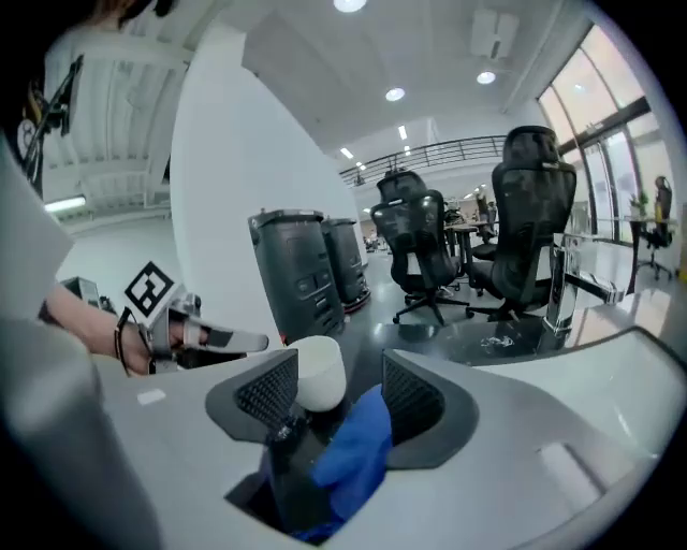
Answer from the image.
the spot at 459,196 z distance from camera ... 464 cm.
the spot at 233,220 z distance from camera ... 52 cm.
the spot at 421,149 z distance from camera ... 431 cm.
the spot at 458,227 z distance from camera ... 92 cm.
the spot at 403,149 z distance from camera ... 482 cm.
the spot at 301,160 z distance from camera ... 203 cm.
the spot at 206,222 depth ... 44 cm.
